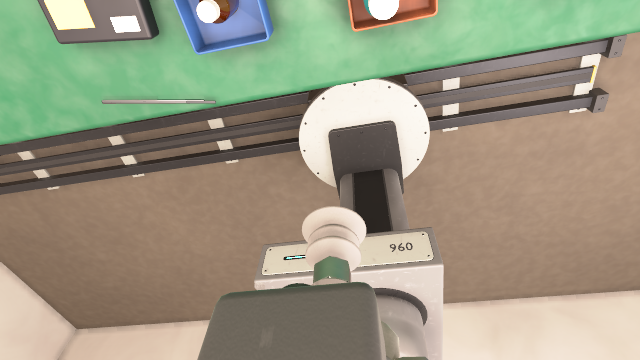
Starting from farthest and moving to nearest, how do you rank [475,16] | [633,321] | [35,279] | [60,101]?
[35,279] > [633,321] > [60,101] > [475,16]

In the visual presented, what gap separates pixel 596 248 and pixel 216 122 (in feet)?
6.351

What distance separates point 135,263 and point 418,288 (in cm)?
194.7

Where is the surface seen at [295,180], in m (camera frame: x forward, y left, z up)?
(1.583, 0.112, -0.002)

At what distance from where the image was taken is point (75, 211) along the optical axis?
1.778 m

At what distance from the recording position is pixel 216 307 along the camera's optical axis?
0.217ft

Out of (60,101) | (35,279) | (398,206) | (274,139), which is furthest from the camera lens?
(35,279)

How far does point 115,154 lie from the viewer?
1514mm

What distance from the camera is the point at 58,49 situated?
19.07 inches

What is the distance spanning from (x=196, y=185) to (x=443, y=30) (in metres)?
1.418

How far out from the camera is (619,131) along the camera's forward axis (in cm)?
135.4

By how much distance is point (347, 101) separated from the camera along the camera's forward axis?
107.3 cm

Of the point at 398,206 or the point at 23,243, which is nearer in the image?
the point at 398,206

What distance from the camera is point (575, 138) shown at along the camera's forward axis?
138.2 centimetres

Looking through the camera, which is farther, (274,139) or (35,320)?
(35,320)

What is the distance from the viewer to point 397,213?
1012mm

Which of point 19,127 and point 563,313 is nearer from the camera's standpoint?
point 19,127

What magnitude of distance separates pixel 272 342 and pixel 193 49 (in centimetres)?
45.2

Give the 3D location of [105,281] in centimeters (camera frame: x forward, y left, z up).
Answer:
(213.1, 132.3, -62.6)

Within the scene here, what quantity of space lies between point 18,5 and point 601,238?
7.327 feet

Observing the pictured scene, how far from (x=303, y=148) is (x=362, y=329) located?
1137 millimetres

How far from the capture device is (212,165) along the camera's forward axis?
155.7cm

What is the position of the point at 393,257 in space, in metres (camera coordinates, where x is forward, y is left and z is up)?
(0.521, -0.111, -0.117)
